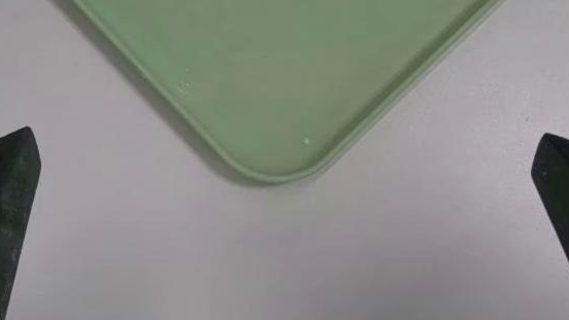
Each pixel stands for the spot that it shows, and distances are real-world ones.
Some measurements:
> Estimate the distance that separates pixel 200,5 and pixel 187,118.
0.058 metres
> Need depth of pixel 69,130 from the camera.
0.315 metres
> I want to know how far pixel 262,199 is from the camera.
0.318 metres
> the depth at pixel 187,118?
0.313 metres
